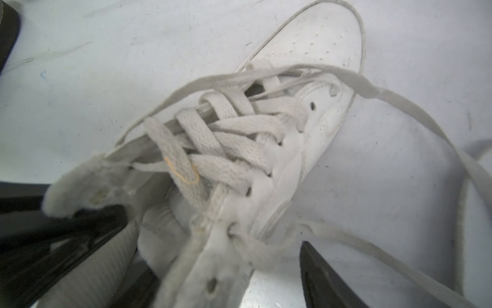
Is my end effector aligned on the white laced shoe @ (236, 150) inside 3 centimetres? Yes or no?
No
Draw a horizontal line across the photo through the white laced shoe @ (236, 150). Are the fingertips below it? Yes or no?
Yes
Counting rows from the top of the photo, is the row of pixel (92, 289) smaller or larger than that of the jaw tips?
Larger
